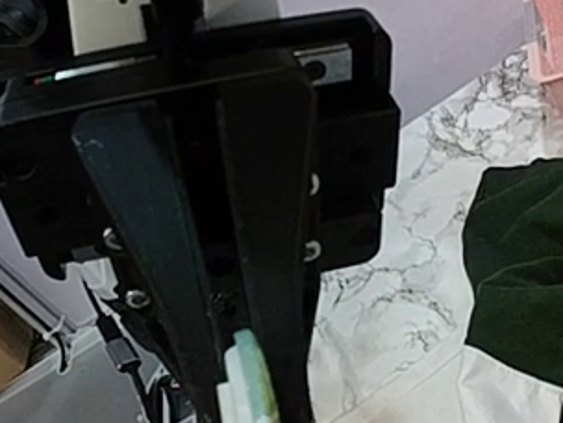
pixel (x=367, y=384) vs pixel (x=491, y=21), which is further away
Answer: pixel (x=491, y=21)
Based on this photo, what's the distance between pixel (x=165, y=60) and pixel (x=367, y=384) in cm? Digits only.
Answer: 37.7
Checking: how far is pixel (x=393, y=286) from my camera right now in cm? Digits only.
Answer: 52.4
